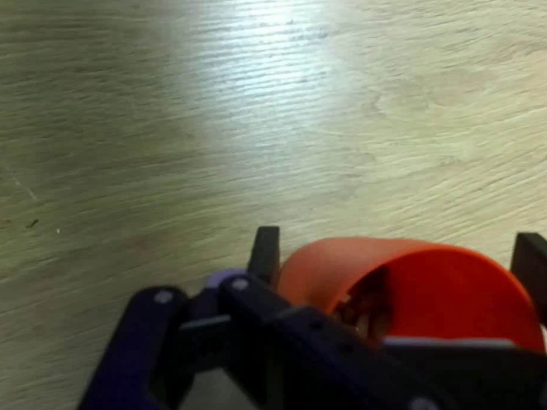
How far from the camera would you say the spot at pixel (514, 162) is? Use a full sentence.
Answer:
The spot at pixel (514, 162) is at a depth of 27.0 centimetres.
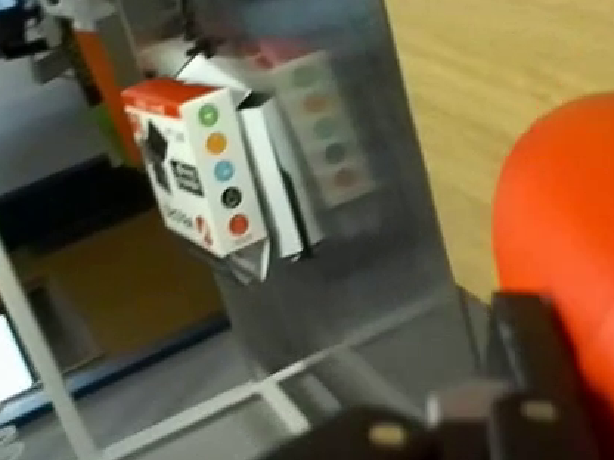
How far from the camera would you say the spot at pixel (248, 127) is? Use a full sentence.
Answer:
The spot at pixel (248, 127) is at a depth of 115.0 centimetres.
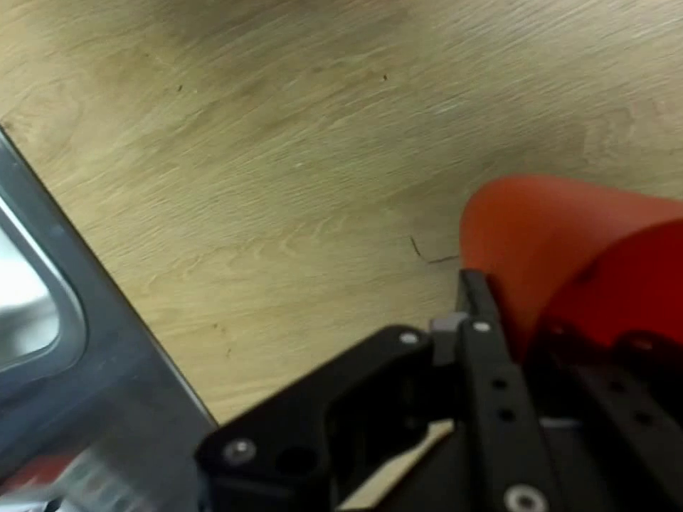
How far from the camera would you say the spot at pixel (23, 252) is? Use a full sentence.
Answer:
The spot at pixel (23, 252) is at a depth of 52.4 centimetres.
